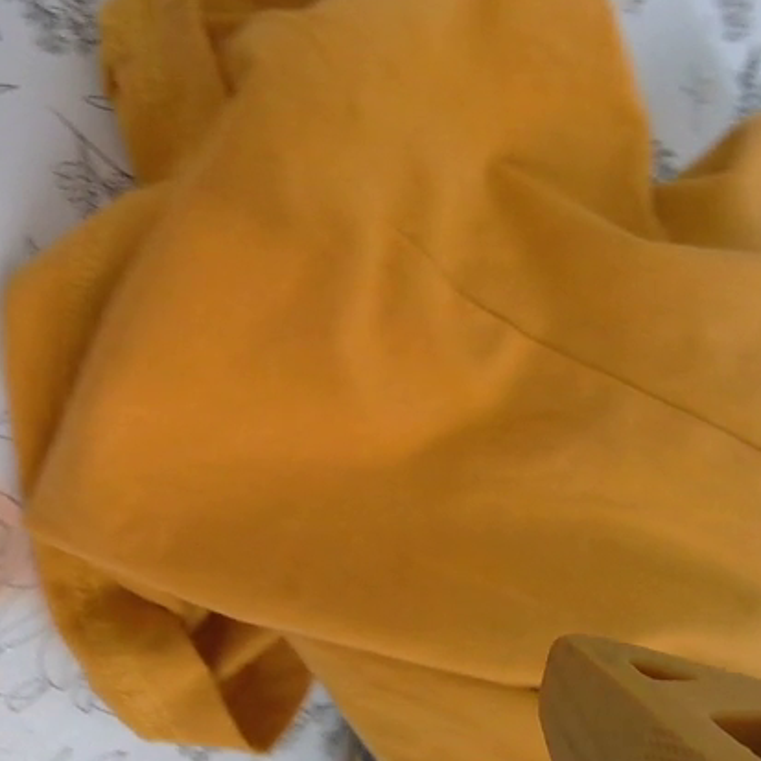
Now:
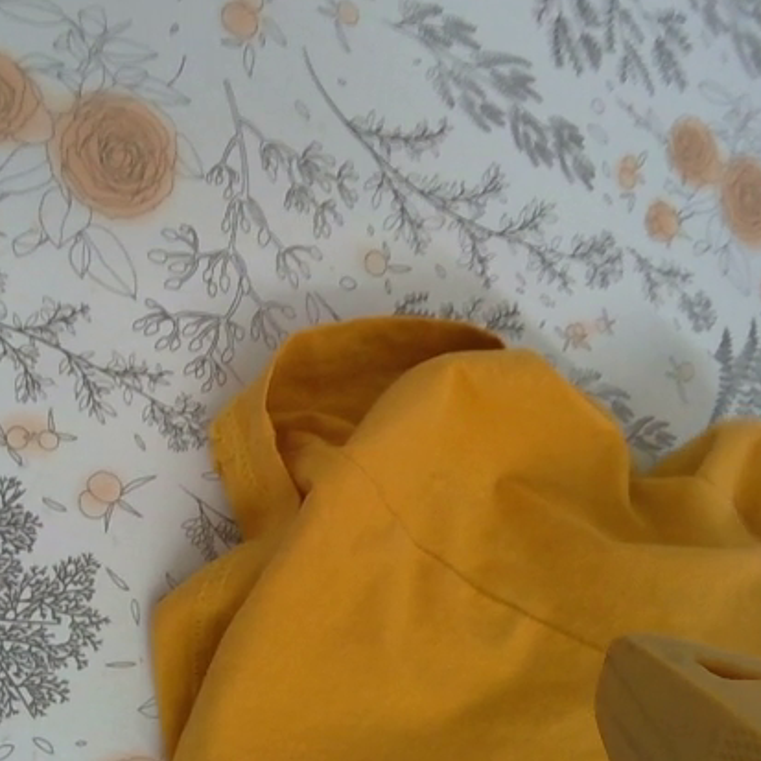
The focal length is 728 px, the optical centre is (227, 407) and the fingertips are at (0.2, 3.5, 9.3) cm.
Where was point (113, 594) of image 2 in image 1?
out of view
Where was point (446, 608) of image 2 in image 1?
[417, 311]
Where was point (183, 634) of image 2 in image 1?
[49, 321]
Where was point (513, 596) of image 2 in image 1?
[502, 304]
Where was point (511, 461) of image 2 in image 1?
[516, 129]
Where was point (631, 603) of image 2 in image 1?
[653, 315]
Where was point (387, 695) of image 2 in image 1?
[332, 416]
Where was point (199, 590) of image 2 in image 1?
[74, 259]
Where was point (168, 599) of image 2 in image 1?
[29, 273]
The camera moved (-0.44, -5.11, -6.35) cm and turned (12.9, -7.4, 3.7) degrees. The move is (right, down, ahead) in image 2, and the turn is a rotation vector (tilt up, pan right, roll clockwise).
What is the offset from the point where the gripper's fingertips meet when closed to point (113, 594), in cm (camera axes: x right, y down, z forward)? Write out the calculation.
Match in image 1: out of view, so can't triangulate
Estimated depth ≈ 22.6 cm
Right of the camera = (x − centre x) × depth ÷ focal length = (113 − 227) × 22.6 ÷ 728 = -3.5 cm
Down from the camera = (y − centre y) × depth ÷ focal length = (594 − 407) × 22.6 ÷ 728 = 5.8 cm
From the fingertips = (right, down, depth) − fingertips = (-3.5, 5.8, 22.6) − (0.2, 3.5, 9.3) = (-3.7, 2.3, 13.3) cm
Between the fingers? no
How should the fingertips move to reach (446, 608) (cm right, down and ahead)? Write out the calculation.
Match in image 1: (417, 311)
Lens distortion: small
With the camera's turn undone = (417, 311) rotated by (-12.9, 7.4, -3.7) degrees = (519, 460)
Parallax in y = 460 − 608 = -148 px
Pixels from centre = 460 − 407 = 53 px
Depth = (focal length × move down − pixels from centre × move ahead) ÷ parallax = (728 × (-5.11) − 53 × (-6.35)) ÷ (-148) = (-3720.08 − (-336.55)) ÷ (-148) = -3383.53 ÷ (-148) = 22.9 cm
Right of the camera = (x − centre x) × depth ÷ focal length = (446 − 227) × 22.9 ÷ 728 = 6.9 cm
Down from the camera = (y − centre y) × depth ÷ focal length = (608 − 407) × 22.9 ÷ 728 = 6.3 cm
From the fingertips = (right, down, depth) − fingertips = (6.9, 6.3, 22.9) − (0.2, 3.5, 9.3) = (6.7, 2.8, 13.6) cm
Between the fingers? no
